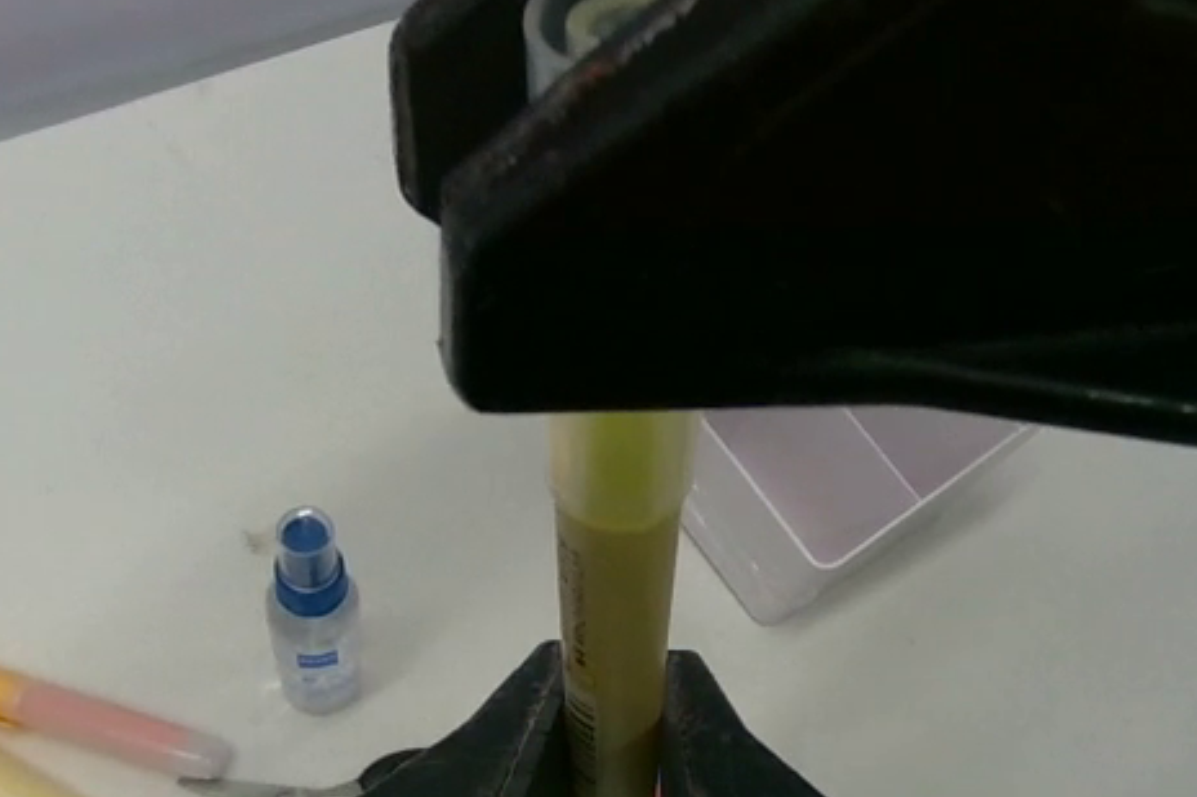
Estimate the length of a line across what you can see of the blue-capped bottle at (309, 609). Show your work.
True span ≈ 2.8 cm
Opposite edges: (269, 611), (357, 608)
Apparent span = sqrt((357 - 269)^2 + (611 - 608)^2) = 88 px
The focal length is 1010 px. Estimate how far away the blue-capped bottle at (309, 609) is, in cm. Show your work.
Depth = focal length * true span / apparent span = 1010 * 2.8 / 88 = 32.1 cm
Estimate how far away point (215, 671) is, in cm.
40.4
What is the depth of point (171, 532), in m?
0.425
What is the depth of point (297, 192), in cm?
52.6
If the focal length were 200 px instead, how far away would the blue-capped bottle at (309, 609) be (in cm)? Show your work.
Depth = focal length * true span / apparent span = 200 * 2.8 / 88 = 6.4 cm
